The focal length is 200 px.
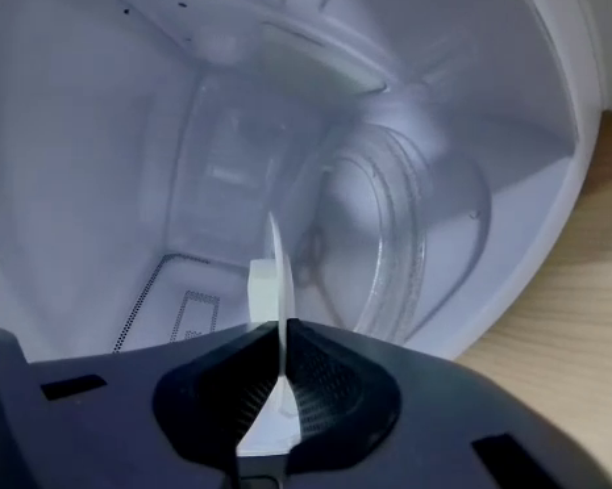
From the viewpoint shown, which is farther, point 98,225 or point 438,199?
point 98,225

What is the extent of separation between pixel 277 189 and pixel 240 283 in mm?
167

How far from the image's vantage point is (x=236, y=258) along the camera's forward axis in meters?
0.34

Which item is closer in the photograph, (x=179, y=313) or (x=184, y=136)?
(x=184, y=136)

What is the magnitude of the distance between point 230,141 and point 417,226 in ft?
0.80

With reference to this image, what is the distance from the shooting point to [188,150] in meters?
0.22

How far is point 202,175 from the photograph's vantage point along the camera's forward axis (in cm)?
24.7

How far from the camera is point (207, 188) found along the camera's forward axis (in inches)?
10.25

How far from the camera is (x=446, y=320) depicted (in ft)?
0.25

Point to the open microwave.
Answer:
(61, 150)

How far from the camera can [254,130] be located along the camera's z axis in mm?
230

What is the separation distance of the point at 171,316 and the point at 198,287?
6.7cm

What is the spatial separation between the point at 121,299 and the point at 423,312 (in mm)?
278

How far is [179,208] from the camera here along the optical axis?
0.862 feet

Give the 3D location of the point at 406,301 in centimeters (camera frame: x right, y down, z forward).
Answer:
(5.0, 2.9, 9.5)

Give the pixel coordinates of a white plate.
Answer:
(280, 260)

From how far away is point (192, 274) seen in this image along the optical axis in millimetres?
289

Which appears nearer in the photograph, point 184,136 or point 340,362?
point 340,362

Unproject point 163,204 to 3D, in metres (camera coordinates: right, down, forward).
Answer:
(-0.203, -0.054, 0.239)

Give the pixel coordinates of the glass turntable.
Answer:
(421, 242)
